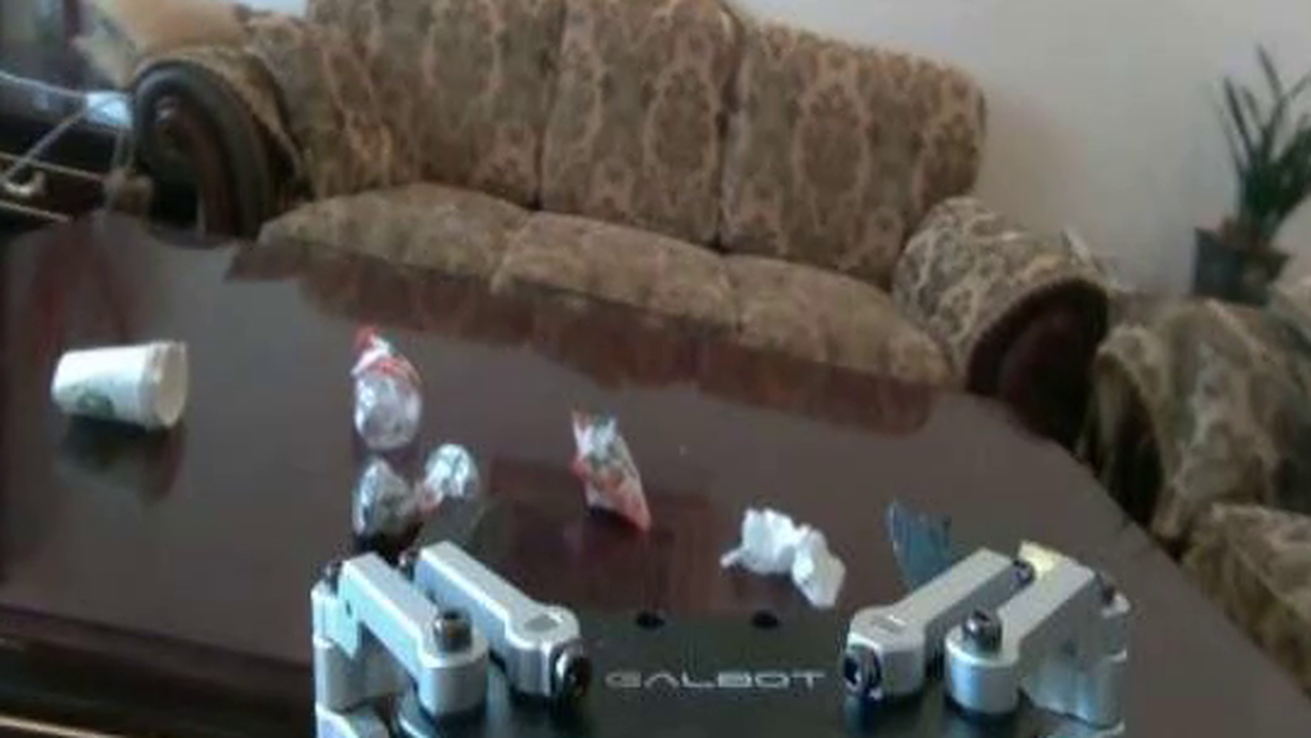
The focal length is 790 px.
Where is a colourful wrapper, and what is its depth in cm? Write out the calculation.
Location: (610, 467)
Edge pixels: (581, 483), (635, 462)
Size in pixels = √((635 − 581)² + (483 − 462)²) = 58 px
Physical size ≈ 6.3 cm
Depth = focal length × physical size / size in pixels = 790 × 6.3 / 58 = 85.8 cm
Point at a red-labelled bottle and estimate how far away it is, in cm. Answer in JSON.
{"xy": [387, 389], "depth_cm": 92.4}
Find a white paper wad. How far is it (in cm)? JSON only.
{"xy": [785, 549], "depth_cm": 84.6}
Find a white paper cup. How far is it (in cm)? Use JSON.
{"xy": [122, 382], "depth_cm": 82.4}
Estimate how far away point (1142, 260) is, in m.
2.819
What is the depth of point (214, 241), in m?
1.427
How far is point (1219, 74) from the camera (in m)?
2.710
